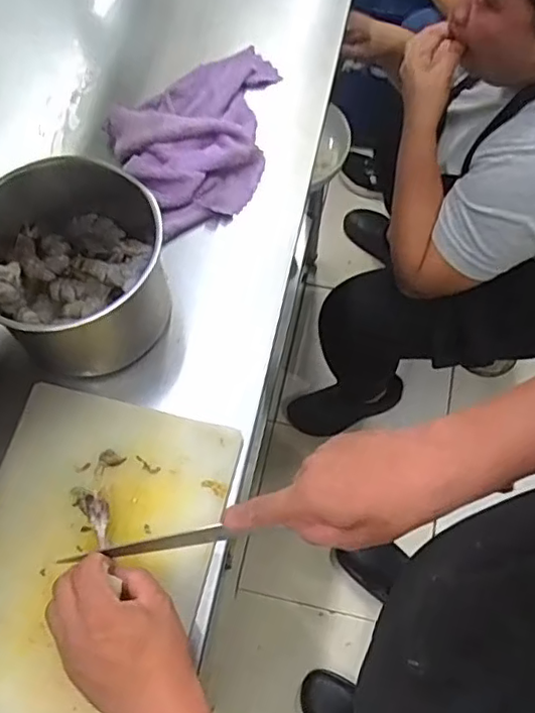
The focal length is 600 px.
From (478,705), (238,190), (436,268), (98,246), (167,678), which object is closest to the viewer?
(478,705)

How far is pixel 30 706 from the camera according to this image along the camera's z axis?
0.443 meters

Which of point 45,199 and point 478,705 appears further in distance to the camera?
point 45,199

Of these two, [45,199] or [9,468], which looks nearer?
[9,468]

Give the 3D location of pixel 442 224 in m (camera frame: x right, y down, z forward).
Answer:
(0.250, -0.184, 0.909)

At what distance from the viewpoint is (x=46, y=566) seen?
0.497 metres

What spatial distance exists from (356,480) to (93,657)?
0.221 m

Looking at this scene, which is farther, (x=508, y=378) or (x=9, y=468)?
(x=508, y=378)

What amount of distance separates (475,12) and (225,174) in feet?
1.222

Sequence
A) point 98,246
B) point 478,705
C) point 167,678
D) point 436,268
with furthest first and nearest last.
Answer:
point 436,268 → point 98,246 → point 167,678 → point 478,705

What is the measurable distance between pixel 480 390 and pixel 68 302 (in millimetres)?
1098

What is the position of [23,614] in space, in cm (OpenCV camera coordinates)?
(-20.5, 21.7, 47.7)

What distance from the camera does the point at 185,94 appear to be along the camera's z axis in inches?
28.47

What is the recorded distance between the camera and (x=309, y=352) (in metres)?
1.507

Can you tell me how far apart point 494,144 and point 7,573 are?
0.800m

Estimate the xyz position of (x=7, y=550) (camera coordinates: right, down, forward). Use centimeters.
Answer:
(-22.7, 16.9, 50.0)

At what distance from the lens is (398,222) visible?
93.8 cm

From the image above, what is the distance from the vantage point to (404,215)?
928 mm

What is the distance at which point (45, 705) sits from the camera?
1.461ft

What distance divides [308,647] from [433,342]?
665 millimetres

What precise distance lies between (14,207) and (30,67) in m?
0.500

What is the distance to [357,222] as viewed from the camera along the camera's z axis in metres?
1.671

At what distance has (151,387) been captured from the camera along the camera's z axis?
58.3 cm
